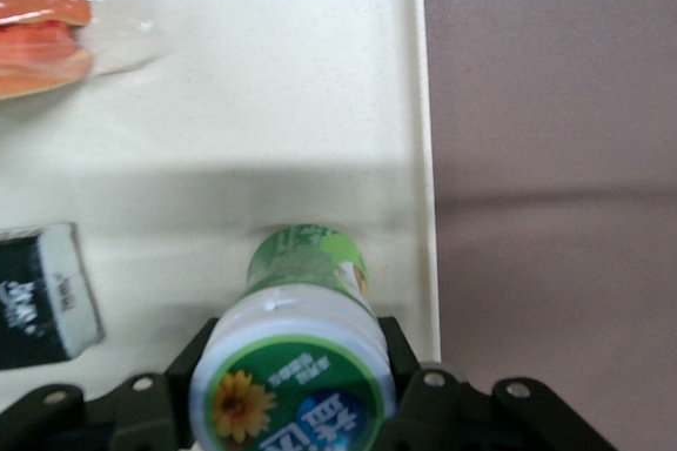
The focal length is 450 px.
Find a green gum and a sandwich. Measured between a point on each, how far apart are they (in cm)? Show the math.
Green gum: pixel (294, 348), depth: about 11.0 cm
Sandwich: pixel (37, 12), depth: about 15.3 cm
Gap across the image: about 13.4 cm
Depth gap = 15.3 - 11.0 = 4.3 cm
Total distance = sqrt(gap across the image^2 + depth gap^2) = sqrt(13.4^2 + 4.3^2) = 14.1 cm
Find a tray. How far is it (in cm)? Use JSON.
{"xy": [306, 73], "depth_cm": 18.5}
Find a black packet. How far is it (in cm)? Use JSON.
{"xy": [19, 301], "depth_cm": 17.3}
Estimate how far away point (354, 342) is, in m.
0.11
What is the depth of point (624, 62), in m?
0.18
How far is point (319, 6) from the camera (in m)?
0.18
